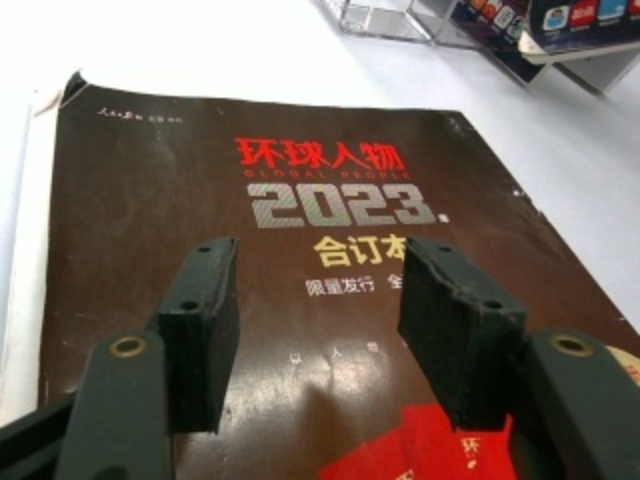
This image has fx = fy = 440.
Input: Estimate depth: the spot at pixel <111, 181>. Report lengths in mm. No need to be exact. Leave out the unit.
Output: 151
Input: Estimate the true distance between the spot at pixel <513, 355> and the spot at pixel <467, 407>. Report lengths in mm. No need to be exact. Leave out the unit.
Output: 12
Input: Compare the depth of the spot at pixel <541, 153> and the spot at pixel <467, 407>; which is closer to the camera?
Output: spot at pixel <467, 407>
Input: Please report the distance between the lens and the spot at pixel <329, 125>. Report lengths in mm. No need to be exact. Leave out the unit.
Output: 216
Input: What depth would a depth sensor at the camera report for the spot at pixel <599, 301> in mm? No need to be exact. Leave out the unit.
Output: 194
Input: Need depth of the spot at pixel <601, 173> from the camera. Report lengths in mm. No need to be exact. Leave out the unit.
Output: 277
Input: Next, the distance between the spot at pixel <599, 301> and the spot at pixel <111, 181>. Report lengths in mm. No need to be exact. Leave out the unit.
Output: 204
